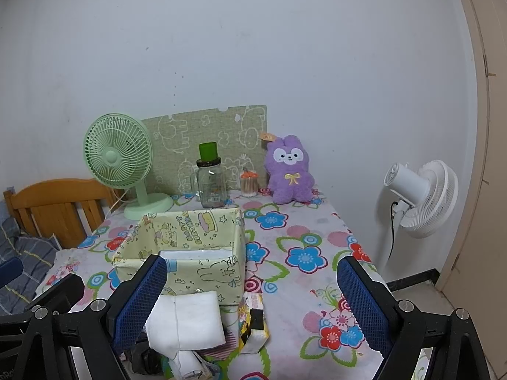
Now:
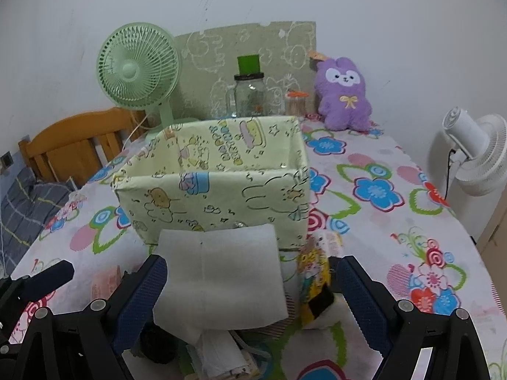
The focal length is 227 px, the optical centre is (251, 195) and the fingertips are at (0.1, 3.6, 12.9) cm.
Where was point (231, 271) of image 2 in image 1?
[192, 317]
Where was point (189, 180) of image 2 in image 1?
[164, 264]
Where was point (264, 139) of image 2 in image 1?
[216, 226]
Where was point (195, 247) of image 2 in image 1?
[170, 304]
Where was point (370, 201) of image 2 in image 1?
[298, 266]
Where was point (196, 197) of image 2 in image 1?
[169, 274]
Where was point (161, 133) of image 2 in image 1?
[140, 219]
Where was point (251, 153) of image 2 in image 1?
[207, 236]
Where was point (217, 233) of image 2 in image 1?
[183, 296]
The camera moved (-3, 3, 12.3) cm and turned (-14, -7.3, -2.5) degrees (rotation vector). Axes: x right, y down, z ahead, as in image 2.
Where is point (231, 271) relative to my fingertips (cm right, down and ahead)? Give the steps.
In image 1: (192, 317)
Lens distortion: too large to triangulate
Depth by eye: about 13.9 cm
Right of the camera: about -1.3 cm
Down from the camera: about 4.9 cm
From the fingertips = (right, down, depth) - fingertips = (-1.3, 4.9, 13.9) - (0.1, 3.6, 12.9) = (-1.4, 1.3, 1.0) cm
Would closing now pinch that exact spot? maybe
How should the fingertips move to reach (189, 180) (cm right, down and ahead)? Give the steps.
In image 1: (164, 264)
Lens distortion: too large to triangulate
Depth by eye: about 18.7 cm
Right of the camera = (x - centre x) * depth / focal length = (189 - 251) * 18.7 / 227 = -5.1 cm
Down from the camera = (y - centre y) * depth / focal length = (180 - 195) * 18.7 / 227 = -1.2 cm
From the fingertips = (right, down, depth) - fingertips = (-5.1, -1.2, 18.7) - (0.1, 3.6, 12.9) = (-5.2, -4.8, 5.8) cm
Would closing now pinch that exact spot? no
